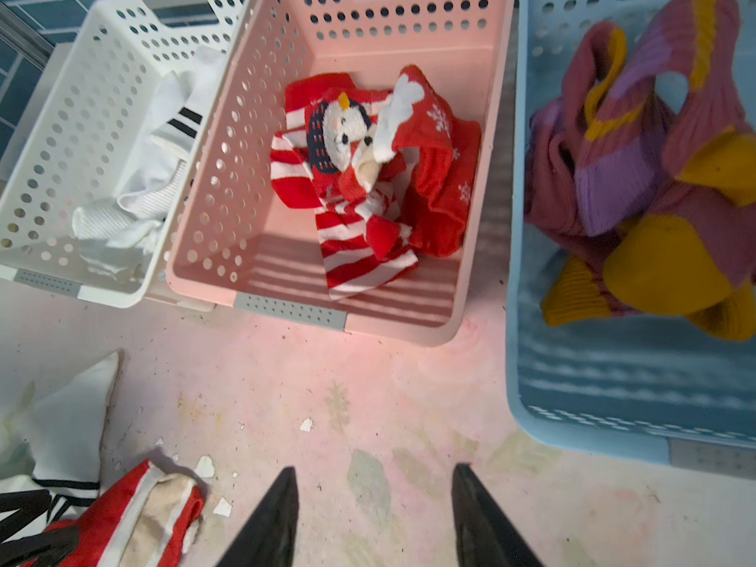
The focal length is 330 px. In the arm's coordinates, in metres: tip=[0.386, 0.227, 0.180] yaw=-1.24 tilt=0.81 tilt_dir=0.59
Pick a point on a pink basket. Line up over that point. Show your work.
Pink basket: pixel (247, 261)
Going straight down, the gripper lands at: (422, 432)
Offset right in the image ≈ -0.156 m
Offset up in the image ≈ 0.137 m
Image right, in the arm's axes = (cos(yaw), sin(yaw)) = (cos(-1.24), sin(-1.24)) = (0.325, -0.946)
Image up, in the arm's axes = (-sin(yaw), cos(yaw)) = (0.946, 0.325)
Move = offset right × image right + offset up × image up = -0.156 × (0.325, -0.946) + 0.137 × (0.946, 0.325) = (0.079, 0.192) m
New position = tip + move = (0.386, 0.227) + (0.079, 0.192) = (0.465, 0.419) m
Distance to move = √(0.079² + 0.192²) = 0.208 m
Lined up before the move (within 0.02 m)? 0.208 ≥ 0.02, so no
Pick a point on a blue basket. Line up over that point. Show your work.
Blue basket: pixel (630, 387)
Going straight down, the gripper lands at: (422, 432)
Offset right in the image ≈ 0.142 m
Offset up in the image ≈ 0.032 m
Image right, in the arm's axes = (cos(yaw), sin(yaw)) = (cos(-1.24), sin(-1.24)) = (0.325, -0.946)
Image up, in the arm's axes = (-sin(yaw), cos(yaw)) = (0.946, 0.325)
Move = offset right × image right + offset up × image up = 0.142 × (0.325, -0.946) + 0.032 × (0.946, 0.325) = (0.076, -0.124) m
New position = tip + move = (0.386, 0.227) + (0.076, -0.124) = (0.462, 0.103) m
Distance to move = √(0.076² + (-0.124)²) = 0.145 m
Lined up before the move (within 0.02 m)? 0.145 ≥ 0.02, so no
